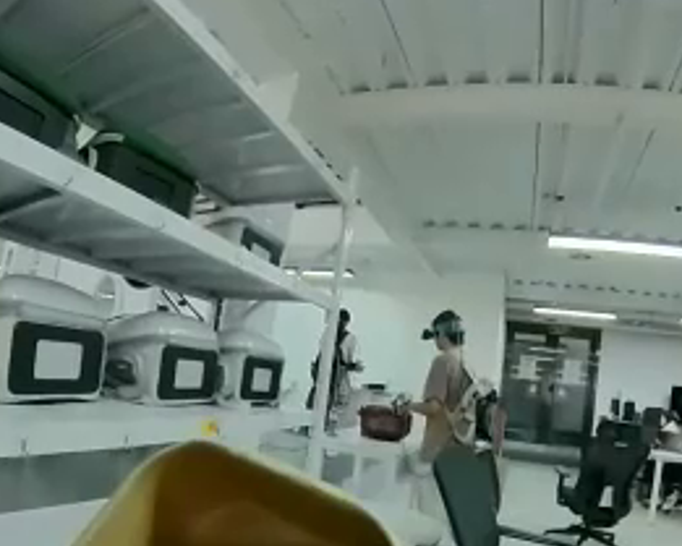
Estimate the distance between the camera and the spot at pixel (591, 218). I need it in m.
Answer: Close to 3.03 meters.
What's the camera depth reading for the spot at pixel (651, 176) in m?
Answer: Estimated at 2.35 meters.
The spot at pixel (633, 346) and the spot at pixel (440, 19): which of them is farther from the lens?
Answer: It's the spot at pixel (633, 346).
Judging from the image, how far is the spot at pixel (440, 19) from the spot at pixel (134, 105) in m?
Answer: Roughly 1.45 meters.
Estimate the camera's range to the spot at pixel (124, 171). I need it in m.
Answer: Maybe 0.86 meters.
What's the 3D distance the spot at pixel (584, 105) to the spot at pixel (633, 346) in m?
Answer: Straight line: 3.71 meters.
